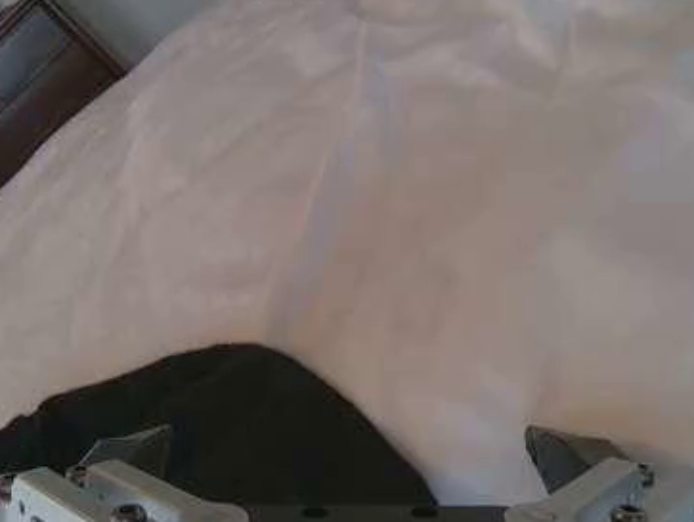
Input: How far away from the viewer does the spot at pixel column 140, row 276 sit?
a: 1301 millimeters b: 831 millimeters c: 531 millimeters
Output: c
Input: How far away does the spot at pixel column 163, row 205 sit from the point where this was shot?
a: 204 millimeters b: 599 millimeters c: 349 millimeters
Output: b
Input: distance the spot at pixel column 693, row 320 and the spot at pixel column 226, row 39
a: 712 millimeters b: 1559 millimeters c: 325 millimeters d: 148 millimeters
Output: a
